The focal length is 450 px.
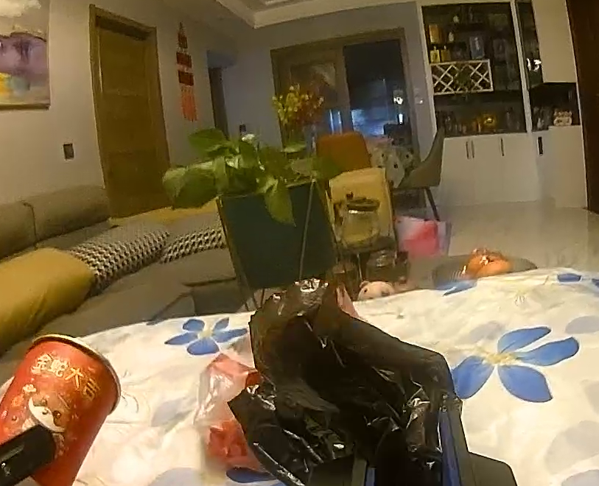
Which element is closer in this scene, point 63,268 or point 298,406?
point 298,406

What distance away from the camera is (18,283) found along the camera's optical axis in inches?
59.76

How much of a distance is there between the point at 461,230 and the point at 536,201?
4.941 ft

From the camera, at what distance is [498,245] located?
291.8cm

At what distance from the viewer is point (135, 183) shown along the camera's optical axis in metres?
3.277

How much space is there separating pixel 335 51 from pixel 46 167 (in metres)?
3.644

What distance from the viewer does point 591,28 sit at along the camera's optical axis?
3214mm

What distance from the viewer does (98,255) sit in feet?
6.380

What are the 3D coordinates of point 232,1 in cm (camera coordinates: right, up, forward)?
(-81.2, 247.4, 421.5)

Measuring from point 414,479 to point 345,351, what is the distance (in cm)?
3.5

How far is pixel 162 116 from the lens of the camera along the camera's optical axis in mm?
3656

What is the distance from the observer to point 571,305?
335mm

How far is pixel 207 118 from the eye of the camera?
456.2 cm

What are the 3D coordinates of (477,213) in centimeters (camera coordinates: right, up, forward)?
(169.6, 31.9, 416.8)

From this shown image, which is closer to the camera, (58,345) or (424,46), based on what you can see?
(58,345)

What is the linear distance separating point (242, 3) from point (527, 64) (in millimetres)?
3113

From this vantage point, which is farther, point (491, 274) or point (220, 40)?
point (220, 40)

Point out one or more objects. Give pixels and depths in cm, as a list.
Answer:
- black plastic bag (354, 401): 10.4 cm
